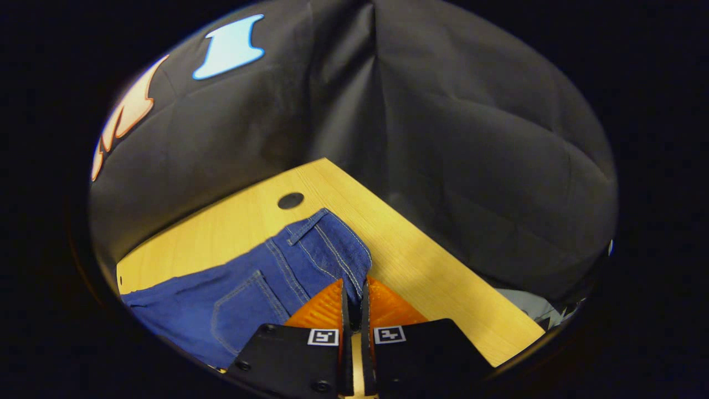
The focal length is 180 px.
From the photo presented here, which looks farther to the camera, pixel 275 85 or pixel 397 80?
pixel 397 80

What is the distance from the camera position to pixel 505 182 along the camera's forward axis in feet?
1.17

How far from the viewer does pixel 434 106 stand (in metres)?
0.43

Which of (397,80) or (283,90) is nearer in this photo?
(283,90)

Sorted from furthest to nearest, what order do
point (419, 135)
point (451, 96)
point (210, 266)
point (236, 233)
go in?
1. point (419, 135)
2. point (451, 96)
3. point (236, 233)
4. point (210, 266)

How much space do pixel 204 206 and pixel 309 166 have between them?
0.31m

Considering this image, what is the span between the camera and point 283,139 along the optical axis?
362 millimetres

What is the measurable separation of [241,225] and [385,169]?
54.8cm

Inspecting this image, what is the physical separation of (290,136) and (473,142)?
0.49 metres

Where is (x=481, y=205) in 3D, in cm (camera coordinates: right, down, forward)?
(38.8, 0.7, 44.4)

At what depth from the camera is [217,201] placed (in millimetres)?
347

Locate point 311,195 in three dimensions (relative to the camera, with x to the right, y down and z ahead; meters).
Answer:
(-0.088, -0.018, 0.345)

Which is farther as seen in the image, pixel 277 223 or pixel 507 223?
pixel 507 223

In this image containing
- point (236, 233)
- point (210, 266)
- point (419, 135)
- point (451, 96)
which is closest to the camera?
point (210, 266)

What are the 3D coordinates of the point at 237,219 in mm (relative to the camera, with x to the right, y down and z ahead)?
(-240, 36, 301)

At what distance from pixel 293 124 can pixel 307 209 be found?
235 mm

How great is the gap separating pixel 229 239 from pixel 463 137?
643 mm

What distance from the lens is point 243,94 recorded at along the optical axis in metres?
0.23

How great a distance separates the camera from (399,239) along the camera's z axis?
24.5 centimetres

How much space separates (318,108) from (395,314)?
0.47 metres

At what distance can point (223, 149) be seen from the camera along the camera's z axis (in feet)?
0.91

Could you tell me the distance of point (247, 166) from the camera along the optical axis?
342 millimetres

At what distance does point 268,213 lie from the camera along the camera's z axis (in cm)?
31.0
